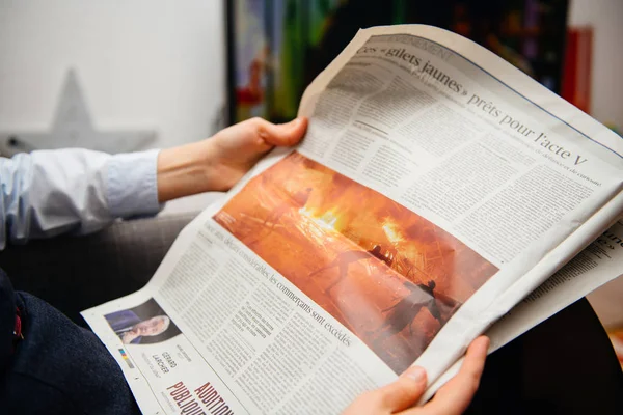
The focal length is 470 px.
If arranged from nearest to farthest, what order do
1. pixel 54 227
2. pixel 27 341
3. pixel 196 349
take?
pixel 27 341
pixel 196 349
pixel 54 227

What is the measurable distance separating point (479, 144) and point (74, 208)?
449 millimetres

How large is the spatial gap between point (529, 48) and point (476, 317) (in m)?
1.13

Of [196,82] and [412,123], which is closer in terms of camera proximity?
[412,123]

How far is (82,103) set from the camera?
1152 mm

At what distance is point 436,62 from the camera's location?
18.4 inches

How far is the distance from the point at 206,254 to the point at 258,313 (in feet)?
0.37

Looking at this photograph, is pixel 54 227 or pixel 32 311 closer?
pixel 32 311

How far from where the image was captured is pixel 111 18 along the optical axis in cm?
113

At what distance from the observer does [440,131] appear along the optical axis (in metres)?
0.45

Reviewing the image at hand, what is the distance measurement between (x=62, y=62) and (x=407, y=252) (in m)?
1.06

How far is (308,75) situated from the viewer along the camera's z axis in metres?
1.18

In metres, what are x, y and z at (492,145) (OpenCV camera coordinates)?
(0.16, -0.06, 0.42)

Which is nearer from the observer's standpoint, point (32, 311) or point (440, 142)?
point (32, 311)

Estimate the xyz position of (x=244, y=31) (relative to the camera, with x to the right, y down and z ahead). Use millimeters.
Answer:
(-166, -437, 1161)

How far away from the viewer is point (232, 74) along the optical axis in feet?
3.87

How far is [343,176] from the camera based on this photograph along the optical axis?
48 centimetres

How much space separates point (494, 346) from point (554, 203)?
4.8 inches

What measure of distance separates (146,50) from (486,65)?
0.97 m

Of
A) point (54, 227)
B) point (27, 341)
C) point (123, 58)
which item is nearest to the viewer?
point (27, 341)

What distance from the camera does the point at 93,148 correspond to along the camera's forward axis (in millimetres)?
1179

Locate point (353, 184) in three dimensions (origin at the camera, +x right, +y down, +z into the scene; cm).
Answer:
(4, -2, 47)

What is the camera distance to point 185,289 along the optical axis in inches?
19.2
